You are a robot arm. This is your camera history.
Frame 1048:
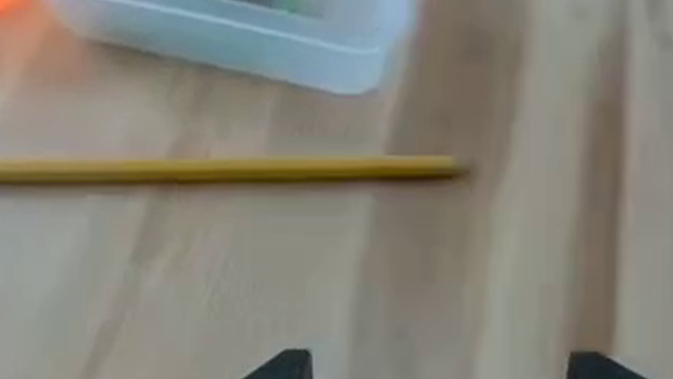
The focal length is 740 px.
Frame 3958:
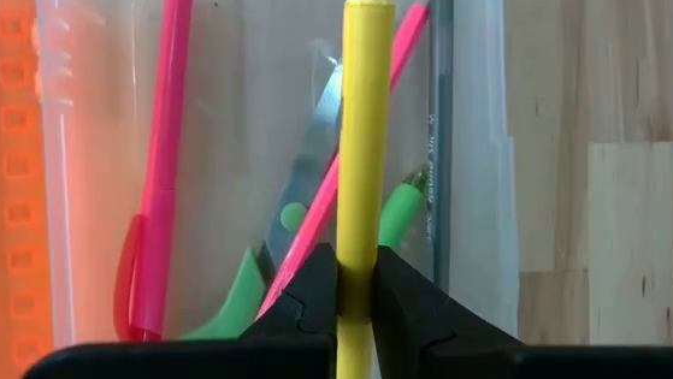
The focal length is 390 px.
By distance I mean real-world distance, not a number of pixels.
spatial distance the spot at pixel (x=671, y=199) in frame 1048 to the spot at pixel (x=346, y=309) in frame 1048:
12.8 cm
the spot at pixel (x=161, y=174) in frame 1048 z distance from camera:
25.2 cm
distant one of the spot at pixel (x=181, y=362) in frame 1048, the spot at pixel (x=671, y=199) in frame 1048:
the spot at pixel (x=671, y=199) in frame 1048
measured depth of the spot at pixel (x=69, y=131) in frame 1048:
26.3 cm
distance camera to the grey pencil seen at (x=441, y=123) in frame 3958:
13.8 cm
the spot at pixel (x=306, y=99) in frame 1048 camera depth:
27.8 cm
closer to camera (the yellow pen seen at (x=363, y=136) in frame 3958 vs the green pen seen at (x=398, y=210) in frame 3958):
the yellow pen
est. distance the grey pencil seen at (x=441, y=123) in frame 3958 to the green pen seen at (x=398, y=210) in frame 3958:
3.4 cm
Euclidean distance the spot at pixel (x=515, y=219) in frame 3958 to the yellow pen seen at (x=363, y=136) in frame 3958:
9.9 cm
